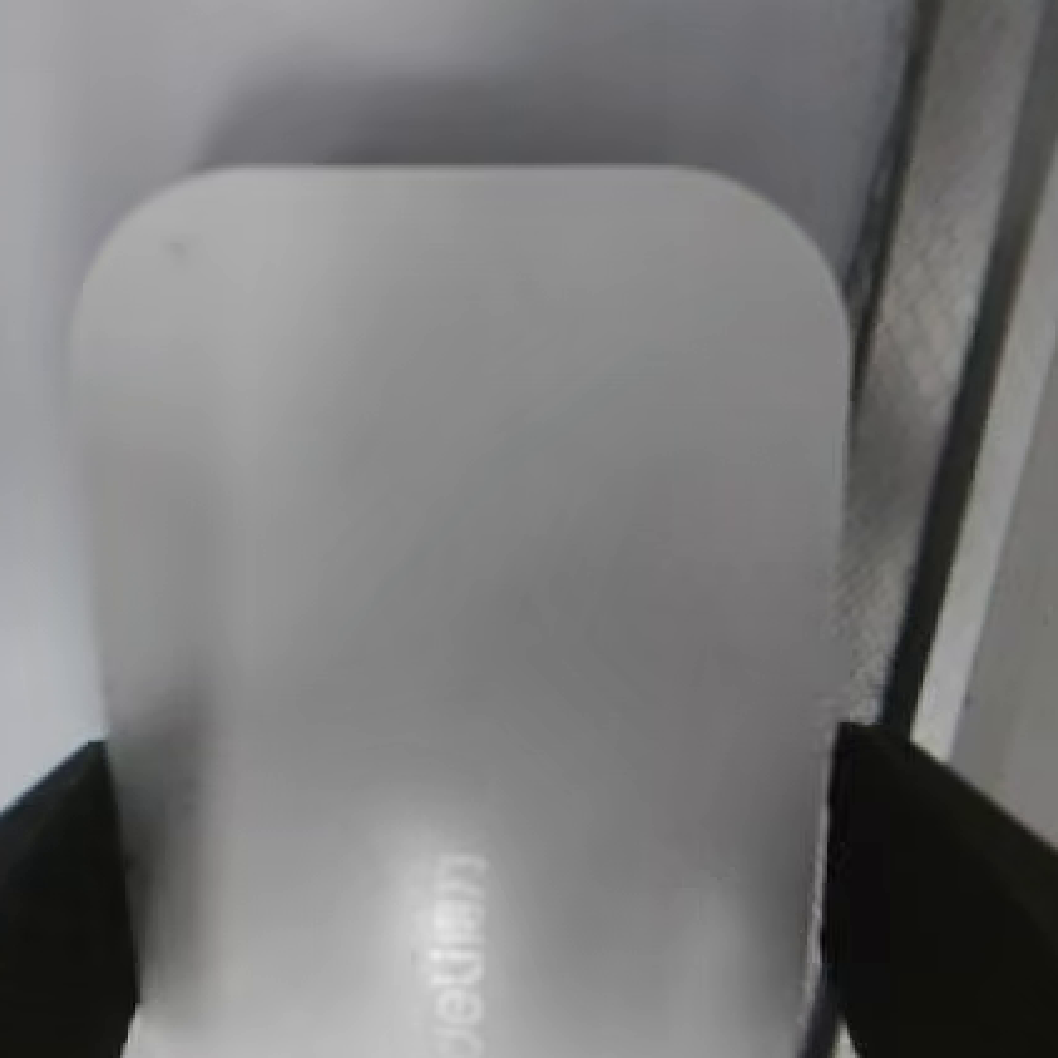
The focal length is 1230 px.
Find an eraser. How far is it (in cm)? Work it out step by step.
Location: (467, 680)
Edge pixels: (104, 685), (836, 685)
Size in pixels = 836 - 104 = 732 px
Real size: about 6.2 cm
Distance from the camera = focal length * real size / size in pixels = 1230 * 6.2 / 732 = 10.4 cm
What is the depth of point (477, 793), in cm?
10.4
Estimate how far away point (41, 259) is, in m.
0.142
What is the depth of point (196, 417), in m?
0.099
